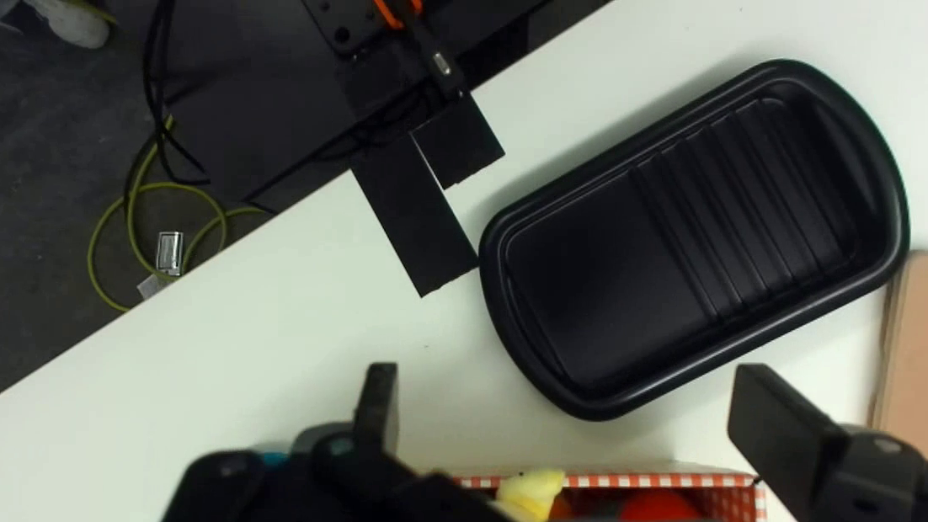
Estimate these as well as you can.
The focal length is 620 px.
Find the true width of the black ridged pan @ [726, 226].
15.2cm, roughly.
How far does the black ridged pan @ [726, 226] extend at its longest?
It comes to about 25.8cm.
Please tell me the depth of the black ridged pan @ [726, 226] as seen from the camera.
The black ridged pan @ [726, 226] sits about 40.7cm away.
